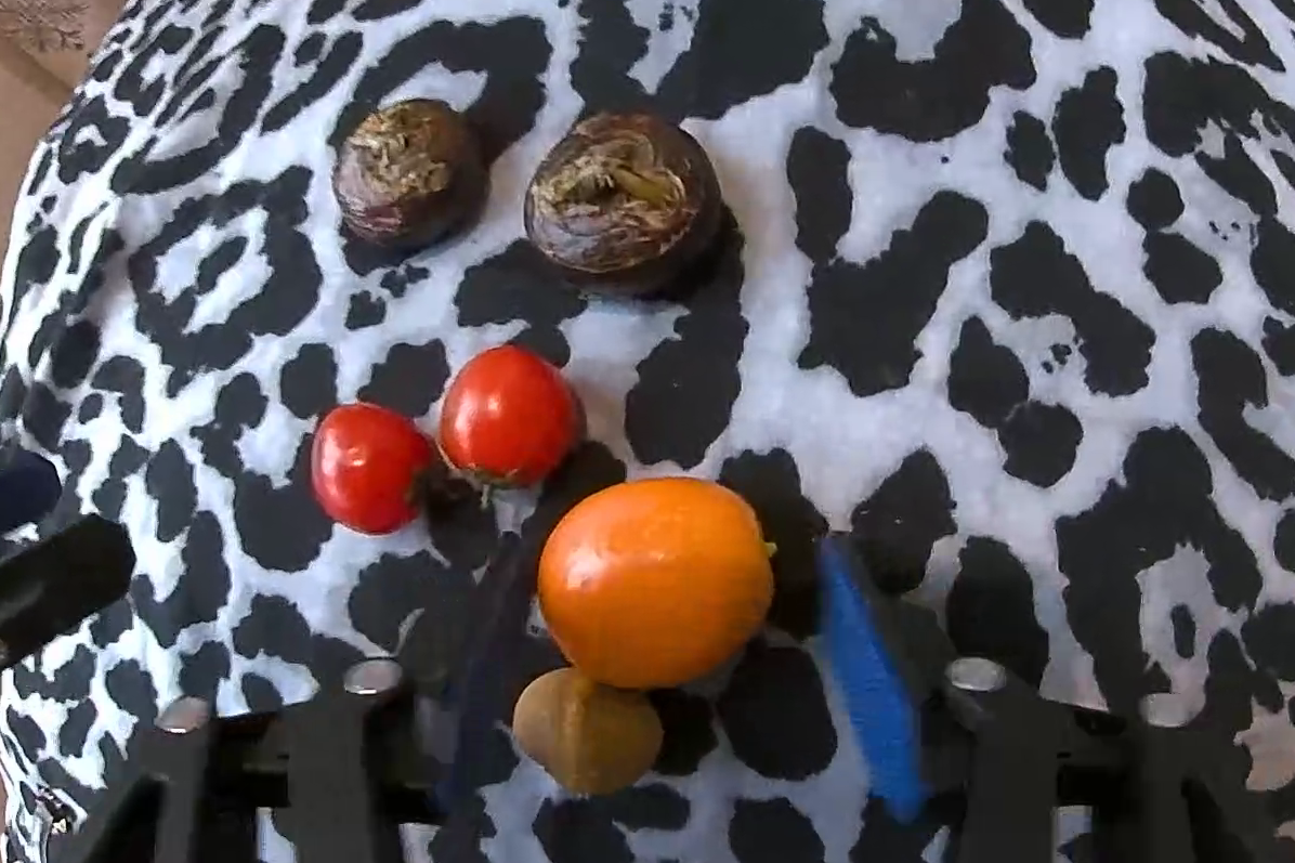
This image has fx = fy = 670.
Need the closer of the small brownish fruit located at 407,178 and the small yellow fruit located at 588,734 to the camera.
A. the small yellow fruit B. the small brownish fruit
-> A. the small yellow fruit
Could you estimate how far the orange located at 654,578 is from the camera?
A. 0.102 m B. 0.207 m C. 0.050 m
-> A. 0.102 m
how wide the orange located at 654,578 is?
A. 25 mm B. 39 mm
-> B. 39 mm
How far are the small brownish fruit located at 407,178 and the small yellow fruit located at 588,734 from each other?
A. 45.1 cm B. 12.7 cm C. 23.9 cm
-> B. 12.7 cm
